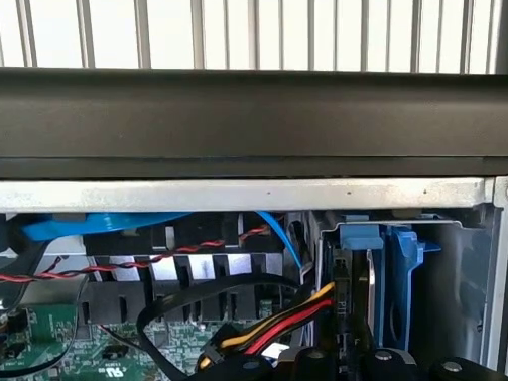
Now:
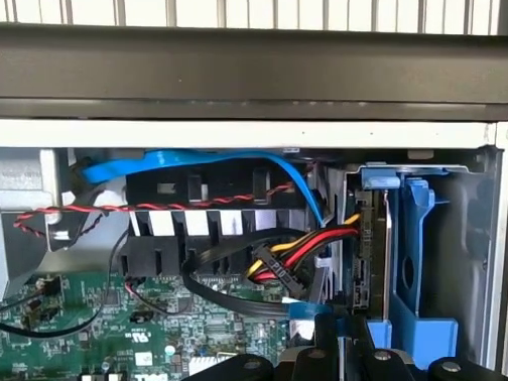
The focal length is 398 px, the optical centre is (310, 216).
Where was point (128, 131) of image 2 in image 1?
[63, 193]
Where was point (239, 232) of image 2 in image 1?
[211, 276]
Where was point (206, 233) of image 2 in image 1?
[174, 278]
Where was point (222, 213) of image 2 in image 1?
[191, 258]
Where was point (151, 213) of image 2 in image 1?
[113, 257]
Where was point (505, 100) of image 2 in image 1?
[505, 153]
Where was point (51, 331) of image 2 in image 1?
[18, 368]
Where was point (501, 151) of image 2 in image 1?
[500, 209]
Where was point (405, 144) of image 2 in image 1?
[389, 204]
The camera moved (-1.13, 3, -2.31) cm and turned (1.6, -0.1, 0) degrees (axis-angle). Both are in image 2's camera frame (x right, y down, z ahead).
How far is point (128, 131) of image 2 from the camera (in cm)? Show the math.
Same point in image 1: (63, 193)
Lens distortion: small
With the camera's turn undone = (63, 193) rotated by (-1.6, 0.1, 0) degrees = (64, 204)
Shift in y = 204 - 131 = 73 px
Pixels from centre = 204 - 216 = -12 px
Depth = (focal length * move down - pixels from centre * move ahead) / shift = (398 * 3 - (-12) * (-2.31)) / 73 = (1194 - 27.72) / 73 = 1166.28 / 73 = 16.0 cm
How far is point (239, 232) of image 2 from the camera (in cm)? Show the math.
Same point in image 1: (211, 276)
Lens distortion: small
With the camera's turn undone = (211, 276) rotated by (-1.6, 0.1, 0) degrees = (211, 287)
Shift in y = 287 - 232 = 55 px
Pixels from centre = 287 - 216 = 71 px
Depth = (focal length * move down - pixels from centre * move ahead) / shift = (398 * 3 - 71 * (-2.31)) / 55 = (1194 - (-164.01)) / 55 = 1358.01 / 55 = 24.7 cm
